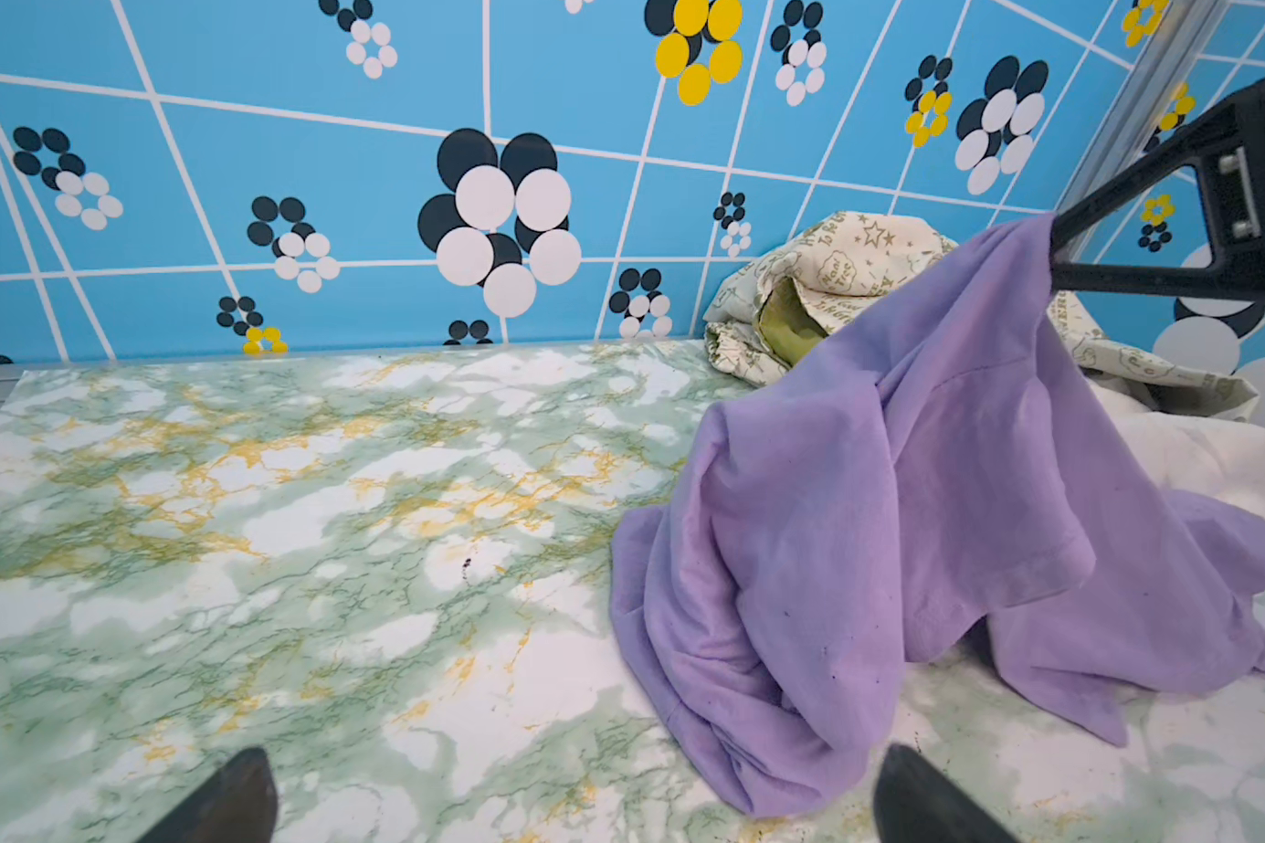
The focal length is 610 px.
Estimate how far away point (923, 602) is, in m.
0.320
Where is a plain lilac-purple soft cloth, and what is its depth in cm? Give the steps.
Position in the image: (920, 489)
Edges: (679, 743), (1129, 452)
Size in pixels = sqrt((1129 - 679)^2 + (743 - 452)^2) = 536 px
Actual size: about 25.9 cm
Depth = focal length * actual size / size in pixels = 610 * 25.9 / 536 = 29.5 cm
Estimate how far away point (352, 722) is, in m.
0.324
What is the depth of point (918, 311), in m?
0.285
